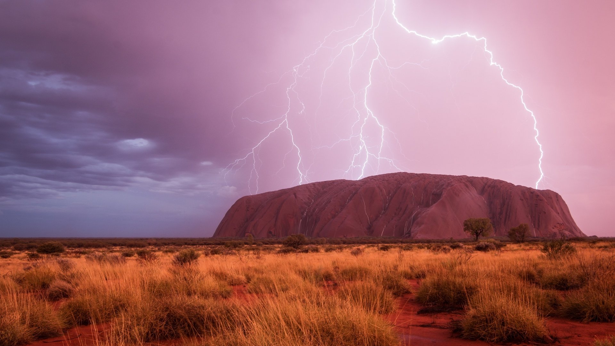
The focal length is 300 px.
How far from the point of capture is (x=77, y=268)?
10.6m

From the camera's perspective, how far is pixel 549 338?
424cm

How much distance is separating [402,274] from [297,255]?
9.49 metres

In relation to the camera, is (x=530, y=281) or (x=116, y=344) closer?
(x=116, y=344)

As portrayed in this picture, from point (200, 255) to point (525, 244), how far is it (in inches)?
1405

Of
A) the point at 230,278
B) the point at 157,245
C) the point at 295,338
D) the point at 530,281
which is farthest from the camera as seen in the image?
the point at 157,245

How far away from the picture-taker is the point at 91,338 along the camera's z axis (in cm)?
468

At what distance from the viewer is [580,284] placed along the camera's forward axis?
23.8 ft

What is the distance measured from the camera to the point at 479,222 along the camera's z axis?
5359 cm

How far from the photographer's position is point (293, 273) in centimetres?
943

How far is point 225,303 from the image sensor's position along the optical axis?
5.44 metres

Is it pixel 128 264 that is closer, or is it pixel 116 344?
pixel 116 344

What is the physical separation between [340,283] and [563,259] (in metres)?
9.55

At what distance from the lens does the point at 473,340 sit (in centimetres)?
439

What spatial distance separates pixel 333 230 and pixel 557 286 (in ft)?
238

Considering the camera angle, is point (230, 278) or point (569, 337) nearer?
point (569, 337)

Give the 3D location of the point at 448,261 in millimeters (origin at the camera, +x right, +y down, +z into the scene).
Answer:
(4868, 3049, 10445)

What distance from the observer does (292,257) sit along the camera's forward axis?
1619 centimetres

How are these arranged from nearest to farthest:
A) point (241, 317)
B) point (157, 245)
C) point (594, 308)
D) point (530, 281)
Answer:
point (241, 317) < point (594, 308) < point (530, 281) < point (157, 245)

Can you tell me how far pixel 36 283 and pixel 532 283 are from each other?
584 inches

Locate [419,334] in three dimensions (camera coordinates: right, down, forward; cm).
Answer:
(173, 251, 471)

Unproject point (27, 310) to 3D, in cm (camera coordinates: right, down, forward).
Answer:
(-465, 228, 504)

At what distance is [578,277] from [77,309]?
11.4m
